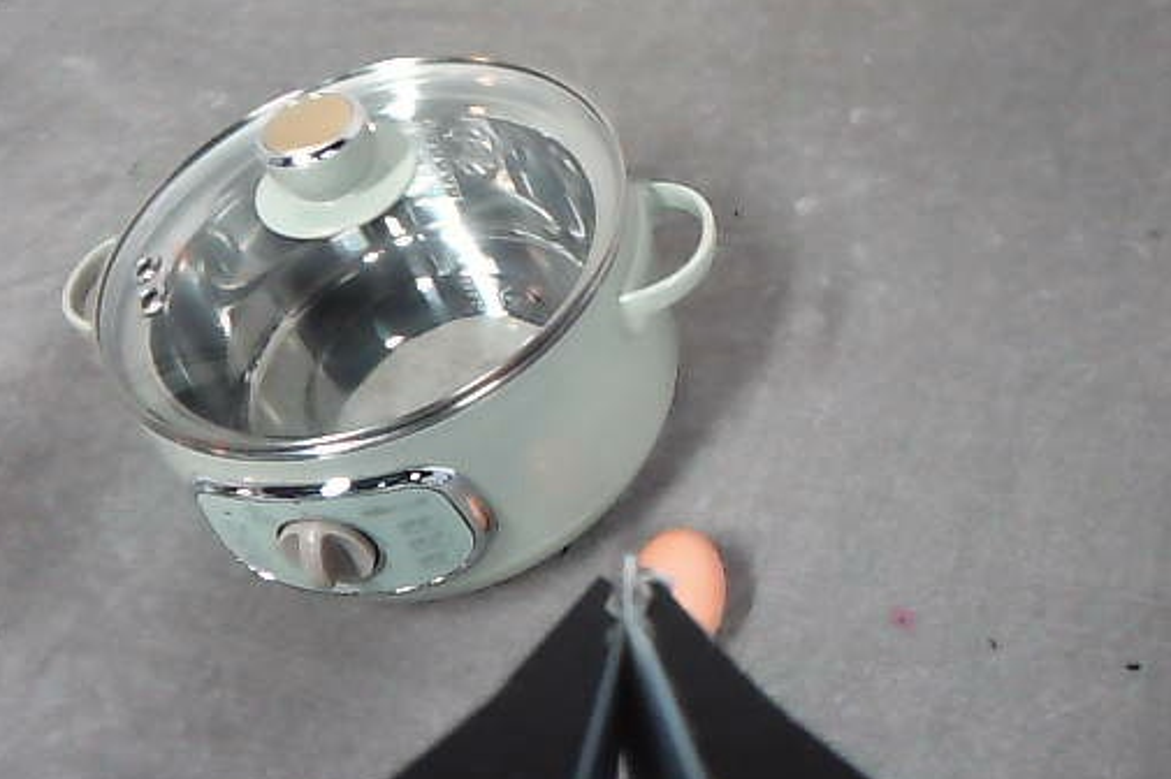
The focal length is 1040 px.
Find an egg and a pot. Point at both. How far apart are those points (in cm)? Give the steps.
Egg: pixel (687, 571), depth ≈ 43.6 cm
Pot: pixel (550, 439), depth ≈ 42.3 cm
Gap in the image plane ≈ 7.9 cm
Depth gap = 43.6 − 42.3 = 1.3 cm
Total distance = √(gap in the image plane² + depth gap²) = √(7.9² + 1.3²) = 8.0 cm
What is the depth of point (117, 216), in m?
0.726
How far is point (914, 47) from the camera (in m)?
0.675
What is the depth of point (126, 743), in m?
0.477
